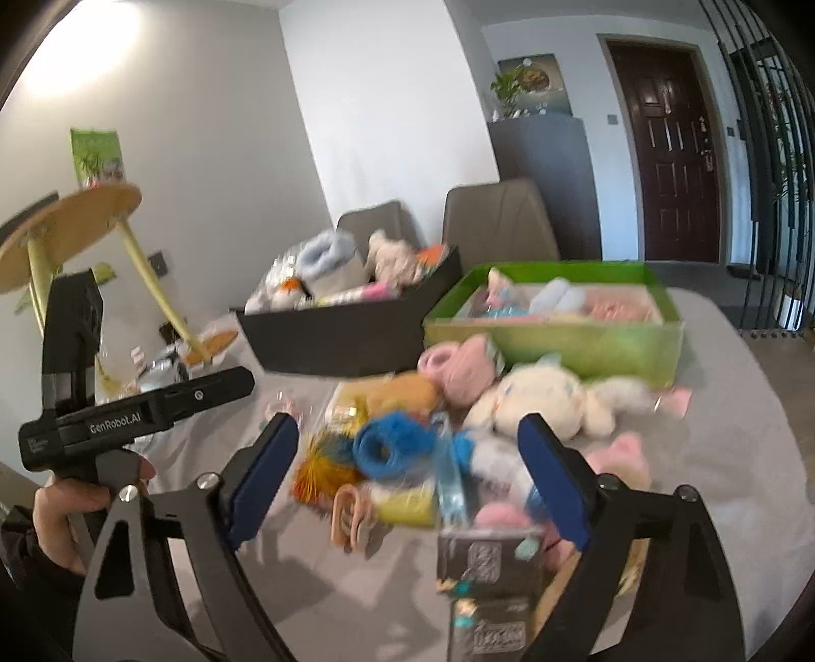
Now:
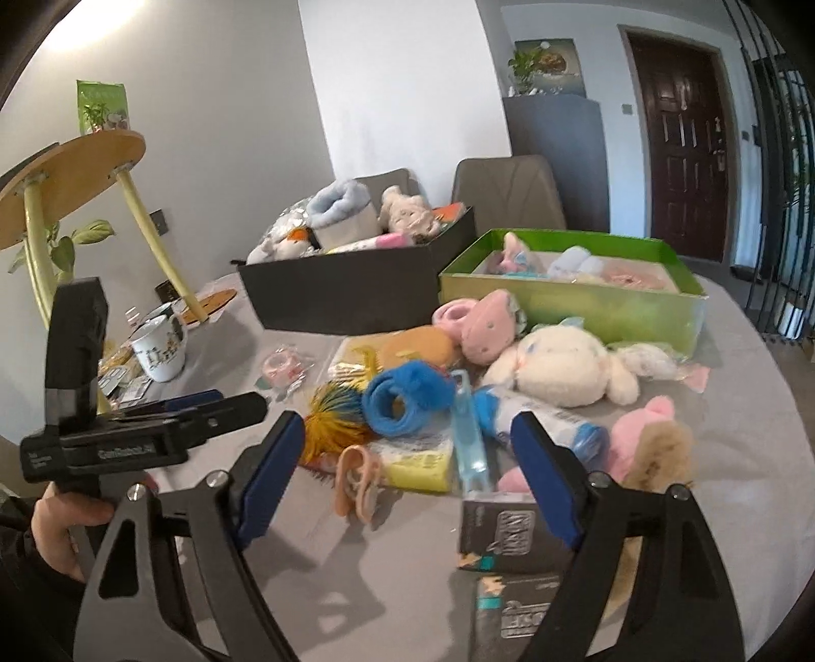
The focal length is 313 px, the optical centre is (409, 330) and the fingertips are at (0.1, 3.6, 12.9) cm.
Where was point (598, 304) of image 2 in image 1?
[575, 340]
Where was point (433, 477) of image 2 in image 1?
[417, 513]
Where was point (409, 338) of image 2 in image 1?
[395, 387]
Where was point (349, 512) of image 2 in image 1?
[345, 545]
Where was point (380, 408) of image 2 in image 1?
[369, 453]
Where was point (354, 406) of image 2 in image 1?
[346, 452]
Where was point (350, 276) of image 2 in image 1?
[340, 326]
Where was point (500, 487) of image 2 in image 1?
[478, 520]
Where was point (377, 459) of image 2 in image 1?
[367, 498]
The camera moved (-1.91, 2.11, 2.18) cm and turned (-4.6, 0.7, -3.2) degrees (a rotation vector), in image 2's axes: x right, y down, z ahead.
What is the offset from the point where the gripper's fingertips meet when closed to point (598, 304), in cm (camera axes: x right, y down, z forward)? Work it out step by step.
Match in image 1: (575, 340)
Lens distortion: too large to triangulate
Depth ≈ 23.8 cm
Right of the camera ≈ 16.6 cm
Down from the camera ≈ -2.3 cm
From the fingertips = (right, down, depth) - fingertips = (16.6, -2.3, 23.8) - (0.1, 3.6, 12.9) = (16.5, -5.9, 10.9) cm
Between the fingers? no
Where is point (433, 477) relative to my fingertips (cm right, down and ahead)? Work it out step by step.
Match in image 1: (417, 513)
Lens distortion: too large to triangulate
Depth ≈ 18.6 cm
Right of the camera ≈ 1.5 cm
Down from the camera ≈ 9.5 cm
From the fingertips = (right, down, depth) - fingertips = (1.5, 9.5, 18.6) - (0.1, 3.6, 12.9) = (1.4, 5.9, 5.7) cm
Between the fingers? no
